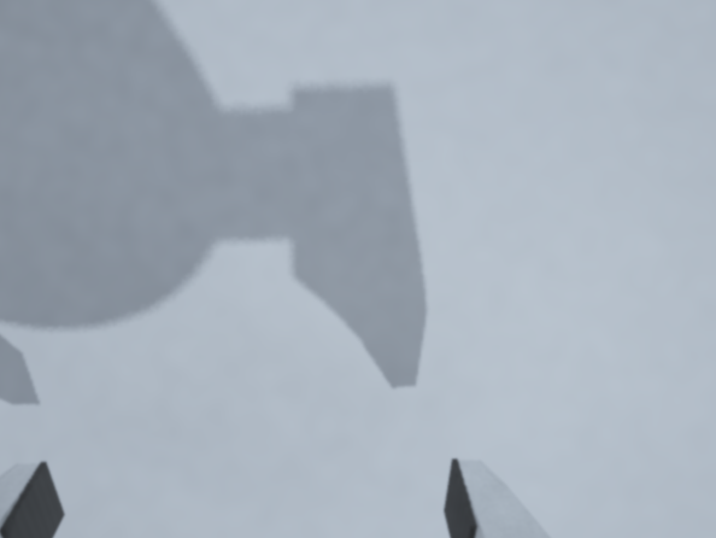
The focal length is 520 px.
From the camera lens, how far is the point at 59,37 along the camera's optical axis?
0.09 meters

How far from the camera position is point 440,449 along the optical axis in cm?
14.5

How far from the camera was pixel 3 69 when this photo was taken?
8.6cm

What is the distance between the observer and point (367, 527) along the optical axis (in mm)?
161

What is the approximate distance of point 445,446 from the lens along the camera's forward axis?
145 millimetres

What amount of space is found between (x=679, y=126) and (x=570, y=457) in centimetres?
9.5

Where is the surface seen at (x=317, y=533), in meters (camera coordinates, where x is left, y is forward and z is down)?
(0.013, 0.161, 0.083)

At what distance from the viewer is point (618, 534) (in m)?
0.17

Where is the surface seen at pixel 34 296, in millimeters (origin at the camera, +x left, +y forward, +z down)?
(71, 109, 6)

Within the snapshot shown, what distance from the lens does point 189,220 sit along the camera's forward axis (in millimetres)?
103

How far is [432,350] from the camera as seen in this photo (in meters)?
0.13

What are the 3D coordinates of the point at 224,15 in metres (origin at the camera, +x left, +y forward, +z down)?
(0.022, 0.085, -0.043)

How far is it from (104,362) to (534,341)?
10.4 cm

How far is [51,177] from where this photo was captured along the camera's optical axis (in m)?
0.10

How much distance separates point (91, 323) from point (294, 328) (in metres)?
0.05
